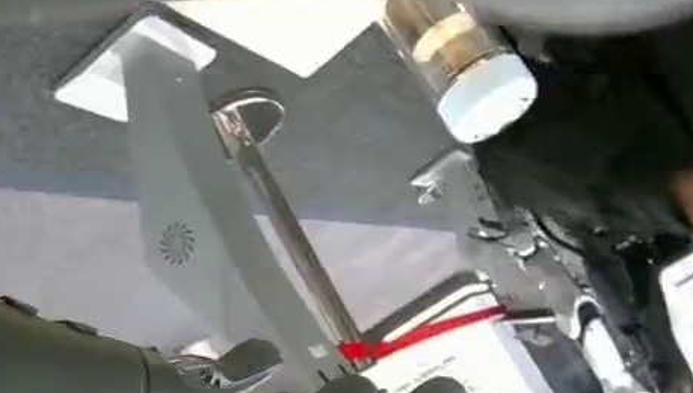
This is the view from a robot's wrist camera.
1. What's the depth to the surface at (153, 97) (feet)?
Around 5.1 feet
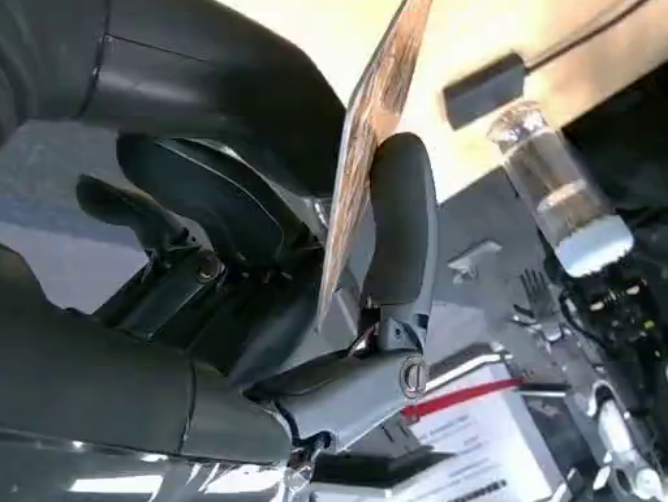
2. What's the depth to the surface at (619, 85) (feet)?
Around 1.9 feet
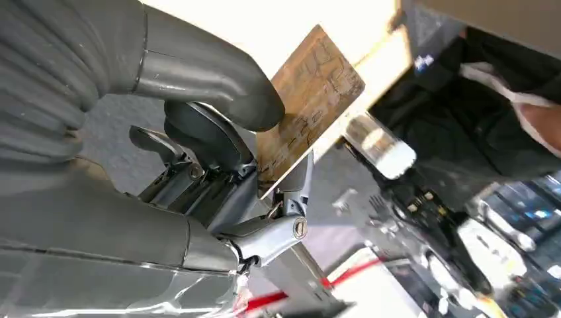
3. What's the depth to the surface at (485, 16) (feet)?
Around 1.1 feet
